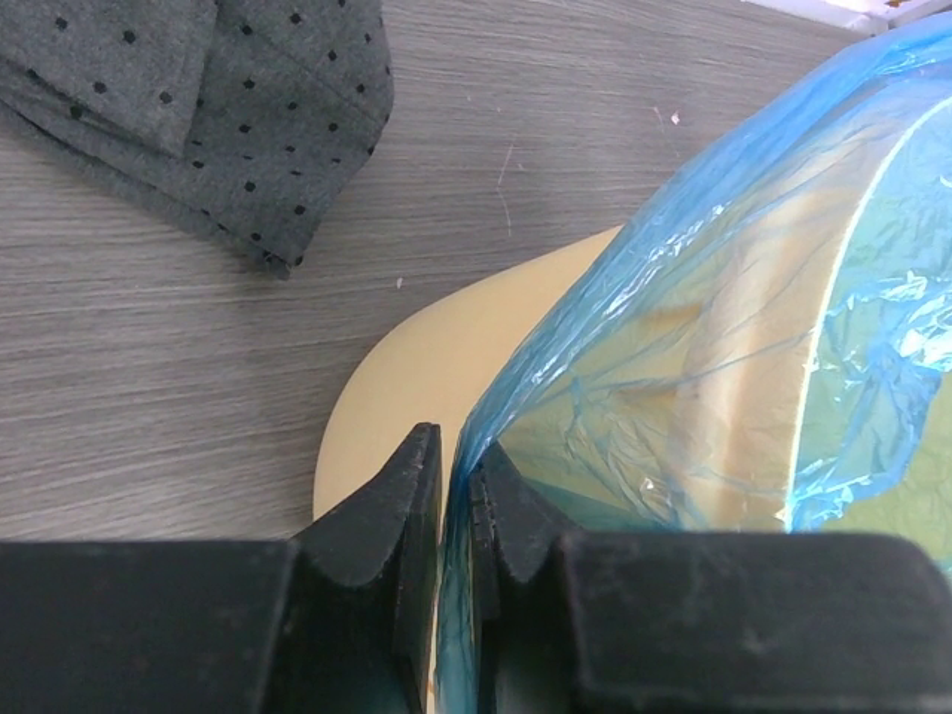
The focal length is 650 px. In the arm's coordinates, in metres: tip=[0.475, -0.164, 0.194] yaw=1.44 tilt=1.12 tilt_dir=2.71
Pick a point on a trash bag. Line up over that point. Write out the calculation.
Trash bag: pixel (801, 365)
Going straight down, the gripper lands at: (450, 438)
Error right in the image ≈ 0.020 m
Error up in the image ≈ 0.010 m
Image right, in the arm's axes = (cos(yaw), sin(yaw)) = (cos(1.44), sin(1.44)) = (0.130, 0.991)
Image up, in the arm's axes = (-sin(yaw), cos(yaw)) = (-0.991, 0.130)
Move = error right × image right + error up × image up = 0.020 × (0.130, 0.991) + 0.010 × (-0.991, 0.130) = (-0.007, 0.021) m
Goal = tip + move = (0.475, -0.164) + (-0.007, 0.021) = (0.468, -0.143) m
Distance to move = √((-0.007)² + 0.021²) = 0.022 m
Lined up to begin with (within 0.02 m)? 0.022 ≥ 0.02, so no
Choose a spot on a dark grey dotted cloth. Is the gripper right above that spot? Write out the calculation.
Dark grey dotted cloth: pixel (208, 103)
Going straight down, the gripper lands at: (450, 438)
Error right in the image ≈ -0.039 m
Error up in the image ≈ 0.140 m
Image right, in the arm's axes = (cos(yaw), sin(yaw)) = (cos(1.44), sin(1.44)) = (0.130, 0.991)
Image up, in the arm's axes = (-sin(yaw), cos(yaw)) = (-0.991, 0.130)
Move = error right × image right + error up × image up = -0.039 × (0.130, 0.991) + 0.140 × (-0.991, 0.130) = (-0.144, -0.020) m
Goal = tip + move = (0.475, -0.164) + (-0.144, -0.020) = (0.331, -0.184) m
Distance to move = √((-0.144)² + (-0.020)²) = 0.145 m
Lined up (within 0.02 m)? 0.145 ≥ 0.02, so no
